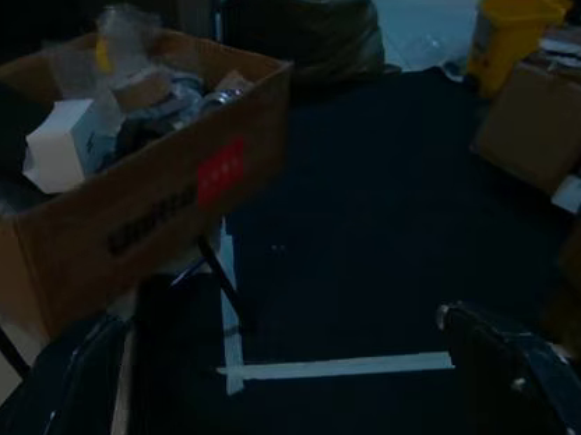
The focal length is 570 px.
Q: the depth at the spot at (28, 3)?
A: Roughly 86.4 centimetres.
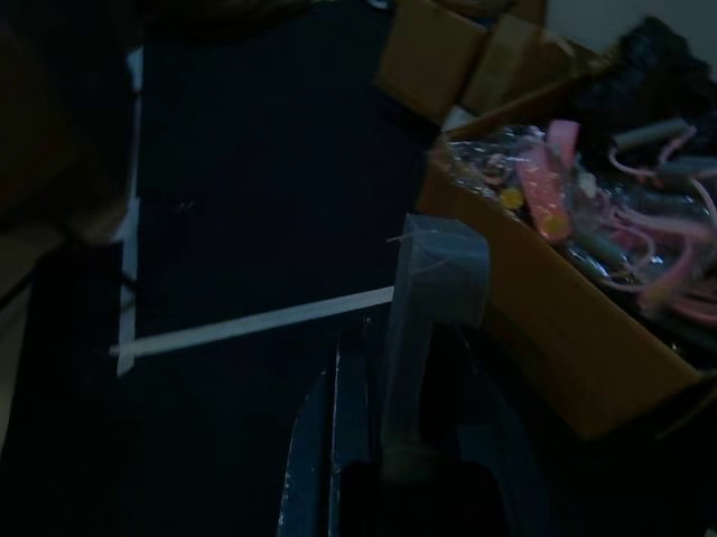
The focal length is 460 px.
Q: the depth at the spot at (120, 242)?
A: Roughly 97.0 centimetres.
